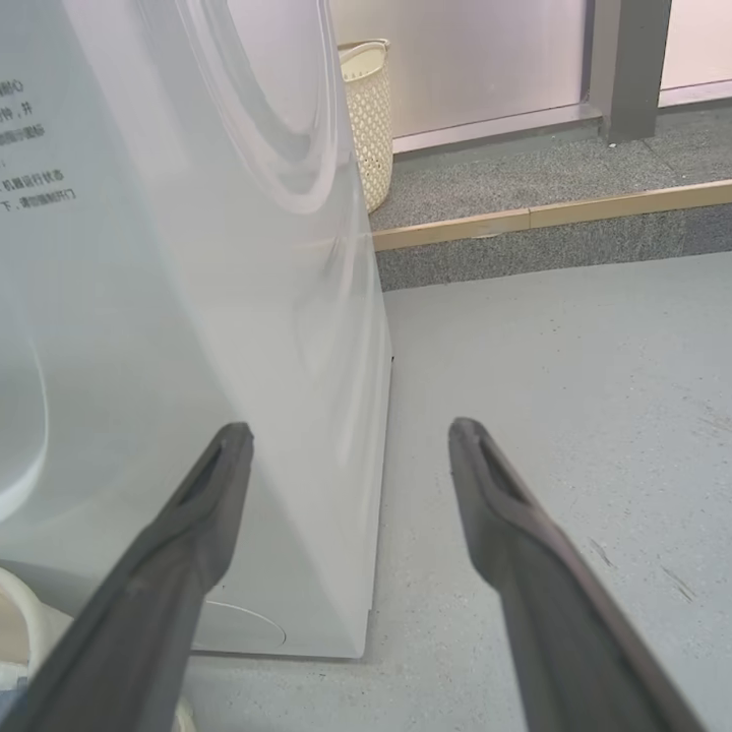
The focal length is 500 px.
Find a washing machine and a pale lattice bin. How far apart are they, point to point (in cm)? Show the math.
Washing machine: at (39, 240), depth ≈ 18.3 cm
Pale lattice bin: at (364, 54), depth ≈ 77.3 cm
Gap in the image plane ≈ 45.7 cm
Depth gap = 77.3 - 18.3 = 59.0 cm
Distance = sqrt(gap in the image plane^2 + depth gap^2) = sqrt(45.7^2 + 59.0^2) = 74.6 cm
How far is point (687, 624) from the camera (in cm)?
42.2
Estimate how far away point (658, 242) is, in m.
0.835
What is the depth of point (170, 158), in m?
0.187
